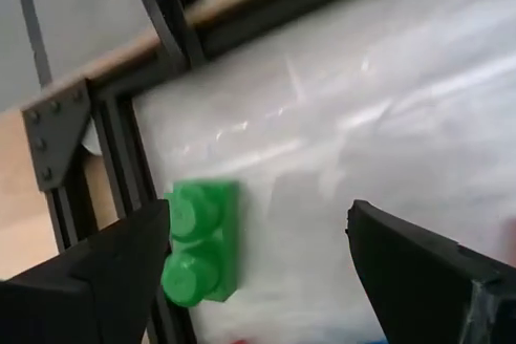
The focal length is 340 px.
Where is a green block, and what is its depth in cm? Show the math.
Location: (198, 279)
Edges: (199, 302), (201, 181)
Size in the image = √((201 - 199)² + (302 - 181)²) = 121 px
Physical size ≈ 6.5 cm
Distance from the camera = focal length · physical size / size in the image = 340 · 6.5 / 121 = 18.3 cm
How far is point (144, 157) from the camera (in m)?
0.23
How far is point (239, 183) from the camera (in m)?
0.21
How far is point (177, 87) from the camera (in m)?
0.22
